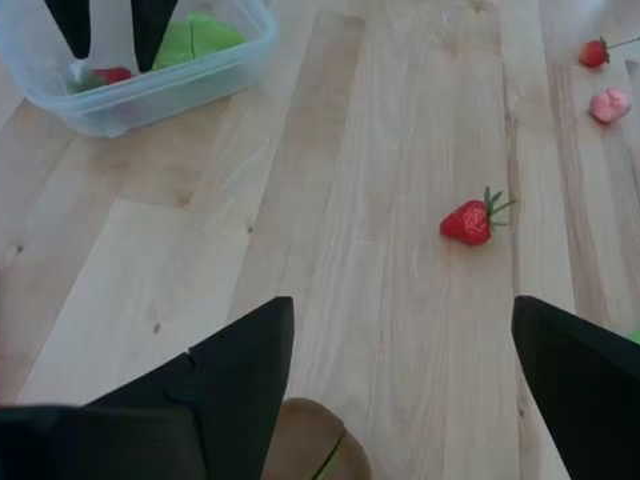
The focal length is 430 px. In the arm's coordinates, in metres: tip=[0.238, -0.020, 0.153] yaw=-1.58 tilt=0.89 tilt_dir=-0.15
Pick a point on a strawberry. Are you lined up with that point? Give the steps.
Strawberry: pixel (467, 226)
Where the gripper would land if it went straight down: (336, 419)
Offset right in the picture: about 0.083 m
Offset up in the picture: about 0.124 m
Picture right, in the arm's axes = (cos(yaw), sin(yaw)) = (cos(-1.58), sin(-1.58)) = (-0.009, -1.000)
Picture up, in the arm's axes = (-sin(yaw), cos(yaw)) = (1.000, -0.009)
Move = offset right * picture right + offset up * picture up = 0.083 * (-0.009, -1.000) + 0.124 * (1.000, -0.009) = (0.123, -0.084) m
Target = tip + move = (0.238, -0.020) + (0.123, -0.084) = (0.361, -0.104) m
Distance to move = sqrt(0.123^2 + (-0.084)^2) = 0.149 m
Lined up (within 0.02 m)? 0.149 >= 0.02, so no
